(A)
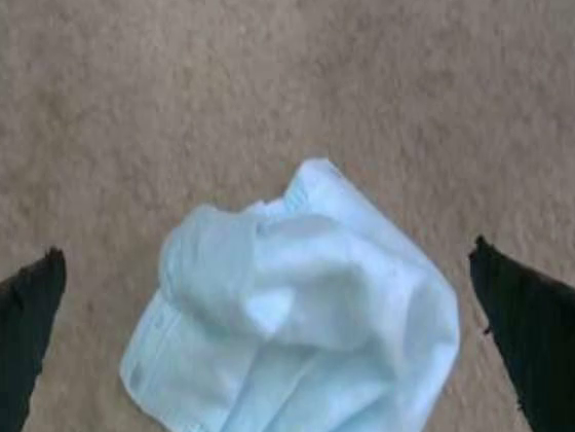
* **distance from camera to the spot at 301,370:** 165 mm
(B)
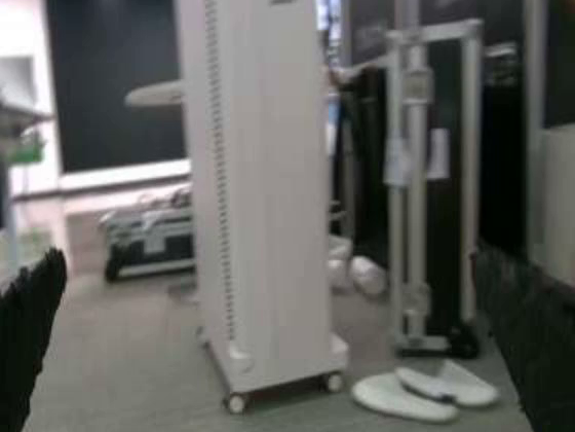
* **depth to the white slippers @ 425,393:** 1358 mm
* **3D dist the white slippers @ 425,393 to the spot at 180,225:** 1795 mm
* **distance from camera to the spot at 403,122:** 1569 mm
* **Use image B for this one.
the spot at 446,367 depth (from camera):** 1398 mm
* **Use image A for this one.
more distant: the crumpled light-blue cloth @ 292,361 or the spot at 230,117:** The spot at 230,117
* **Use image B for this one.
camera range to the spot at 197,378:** 1572 mm
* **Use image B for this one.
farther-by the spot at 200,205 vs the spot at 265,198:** 316 mm
